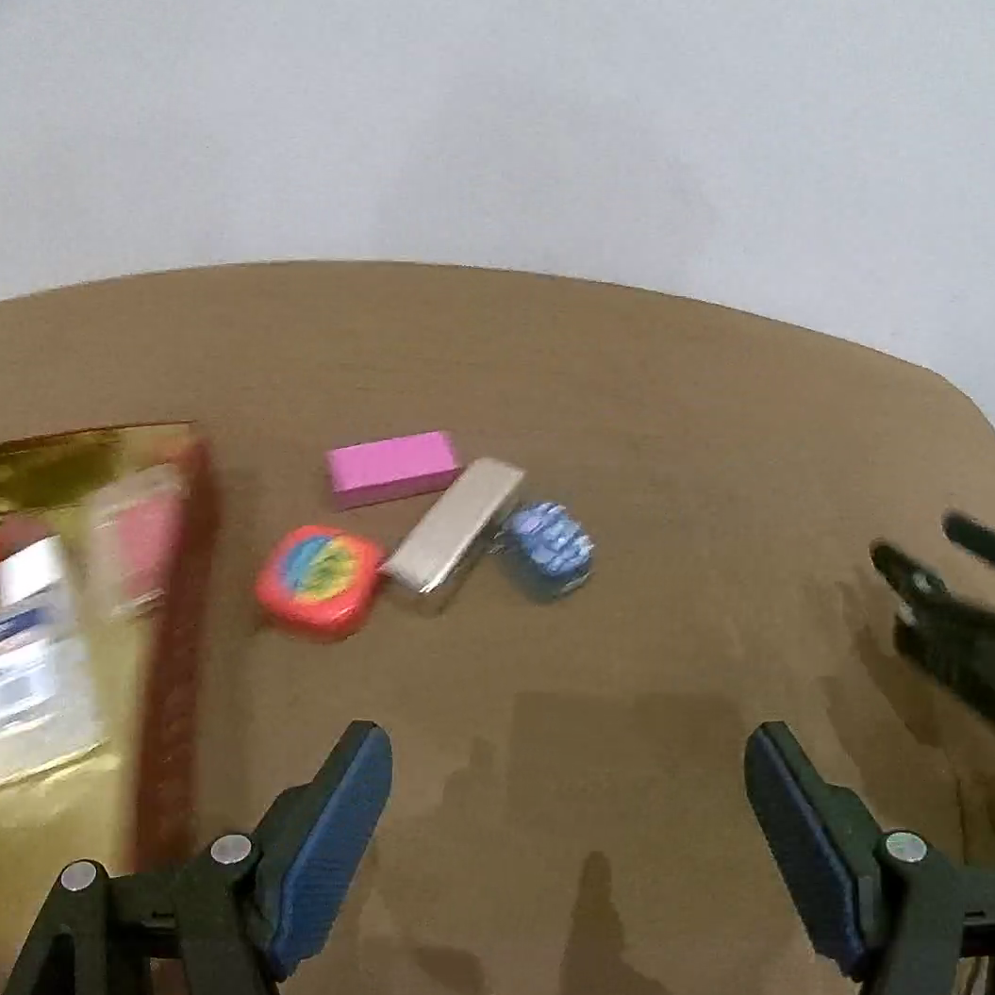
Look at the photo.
Query: How wide do my fingers need to spread to hold the silver flat tin?
Result: About 0.030 m
Query: What's the depth of the silver flat tin in this frame?
Result: About 0.249 m
Query: which of the gold-lined red box and the brown table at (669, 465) does the camera see from farther away
Result: The brown table
Query: What depth does the camera see the pink block at?
Result: About 0.266 m
Query: Give an estimate of the distance between the pink block at (390, 468) and the brown table.
Result: About 0.159 m
